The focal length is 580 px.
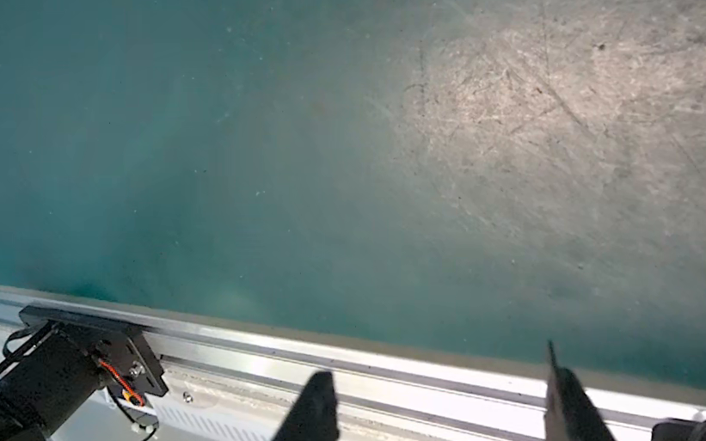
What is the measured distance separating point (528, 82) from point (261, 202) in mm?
178

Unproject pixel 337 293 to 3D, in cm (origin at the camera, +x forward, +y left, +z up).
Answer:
(34.4, 0.6, -3.5)

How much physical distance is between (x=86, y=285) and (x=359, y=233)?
1.078 feet

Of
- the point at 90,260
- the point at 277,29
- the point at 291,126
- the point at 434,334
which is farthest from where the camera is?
the point at 90,260

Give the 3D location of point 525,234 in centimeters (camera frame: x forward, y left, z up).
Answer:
(24.3, -7.4, -0.4)

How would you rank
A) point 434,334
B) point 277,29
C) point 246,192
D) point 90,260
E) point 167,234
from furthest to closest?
point 90,260, point 167,234, point 246,192, point 434,334, point 277,29

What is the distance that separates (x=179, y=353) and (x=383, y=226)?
0.273m

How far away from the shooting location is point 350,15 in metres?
0.227

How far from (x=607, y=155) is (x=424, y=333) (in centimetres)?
15.0

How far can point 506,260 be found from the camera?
25.8cm

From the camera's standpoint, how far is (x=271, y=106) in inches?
11.20

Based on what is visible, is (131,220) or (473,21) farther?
(131,220)

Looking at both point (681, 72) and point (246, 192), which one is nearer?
point (681, 72)

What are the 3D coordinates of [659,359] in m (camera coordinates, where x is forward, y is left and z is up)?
(0.243, -0.129, -0.053)

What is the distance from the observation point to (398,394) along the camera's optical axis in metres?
0.362

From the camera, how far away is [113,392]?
632 mm

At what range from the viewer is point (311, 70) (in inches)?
10.08

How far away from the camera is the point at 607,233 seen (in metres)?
0.221

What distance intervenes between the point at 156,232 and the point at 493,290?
244 mm

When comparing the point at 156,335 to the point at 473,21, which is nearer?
the point at 473,21

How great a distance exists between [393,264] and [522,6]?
0.150 meters

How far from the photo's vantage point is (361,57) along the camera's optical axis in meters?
0.237

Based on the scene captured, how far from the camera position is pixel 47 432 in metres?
0.563
